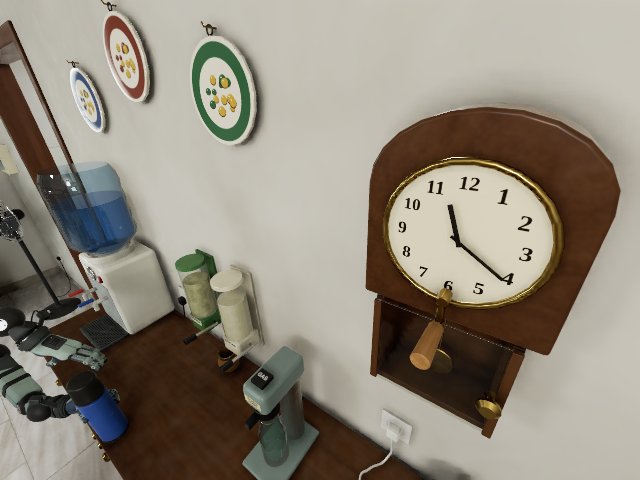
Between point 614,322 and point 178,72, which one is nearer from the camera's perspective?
point 614,322

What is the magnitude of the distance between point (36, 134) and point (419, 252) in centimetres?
303.2

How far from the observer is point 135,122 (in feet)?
3.14

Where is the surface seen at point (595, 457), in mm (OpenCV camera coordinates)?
(476, 376, 491)

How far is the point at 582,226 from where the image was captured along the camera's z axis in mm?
296

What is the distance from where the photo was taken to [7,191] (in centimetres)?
293.5

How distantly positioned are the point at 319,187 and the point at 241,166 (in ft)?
0.81

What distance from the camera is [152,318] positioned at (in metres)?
1.36

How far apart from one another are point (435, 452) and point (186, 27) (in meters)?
1.20

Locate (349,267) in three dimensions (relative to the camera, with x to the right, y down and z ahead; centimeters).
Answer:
(6.7, 6.3, 65.0)

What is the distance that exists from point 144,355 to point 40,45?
1.34m

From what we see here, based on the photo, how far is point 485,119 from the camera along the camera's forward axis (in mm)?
308

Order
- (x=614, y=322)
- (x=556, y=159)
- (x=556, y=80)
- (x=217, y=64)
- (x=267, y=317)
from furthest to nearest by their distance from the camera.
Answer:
(x=267, y=317), (x=217, y=64), (x=614, y=322), (x=556, y=80), (x=556, y=159)

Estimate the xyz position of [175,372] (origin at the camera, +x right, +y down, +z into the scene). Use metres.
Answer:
(-0.572, 0.525, 1.125)

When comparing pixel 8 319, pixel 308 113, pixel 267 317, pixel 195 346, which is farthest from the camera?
pixel 195 346

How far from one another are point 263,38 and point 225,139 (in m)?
0.24

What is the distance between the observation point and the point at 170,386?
3.516 ft

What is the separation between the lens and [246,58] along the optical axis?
584 millimetres

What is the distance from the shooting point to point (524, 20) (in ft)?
1.08

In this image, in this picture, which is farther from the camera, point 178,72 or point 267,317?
point 267,317

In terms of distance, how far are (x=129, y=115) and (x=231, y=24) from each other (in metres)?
0.61

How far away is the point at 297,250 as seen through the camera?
2.403ft

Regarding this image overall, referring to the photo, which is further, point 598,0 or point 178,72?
point 178,72
